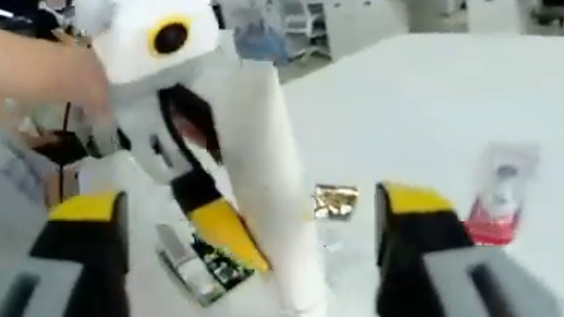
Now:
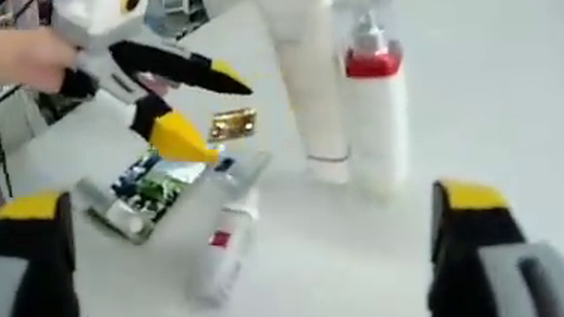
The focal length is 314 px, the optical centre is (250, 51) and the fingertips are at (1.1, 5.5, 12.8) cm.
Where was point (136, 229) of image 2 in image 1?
[205, 291]
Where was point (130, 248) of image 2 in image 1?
[196, 308]
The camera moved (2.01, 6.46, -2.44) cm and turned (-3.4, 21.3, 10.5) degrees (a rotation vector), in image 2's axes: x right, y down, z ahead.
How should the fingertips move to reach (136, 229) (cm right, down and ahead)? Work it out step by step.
In image 1: (205, 291)
Lens distortion: too large to triangulate
Depth ≈ 24.9 cm
Right of the camera ≈ -10.8 cm
Down from the camera ≈ 16.9 cm
From the fingertips = (right, down, depth) − fingertips = (-10.8, 16.9, 24.9) − (1.1, 5.5, 12.8) = (-11.9, 11.4, 12.1) cm
Between the fingers? no
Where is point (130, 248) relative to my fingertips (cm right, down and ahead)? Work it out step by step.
In image 1: (196, 308)
Lens distortion: too large to triangulate
Depth ≈ 24.5 cm
Right of the camera ≈ -11.7 cm
Down from the camera ≈ 19.3 cm
From the fingertips = (right, down, depth) − fingertips = (-11.7, 19.3, 24.5) − (1.1, 5.5, 12.8) = (-12.8, 13.8, 11.7) cm
Between the fingers? no
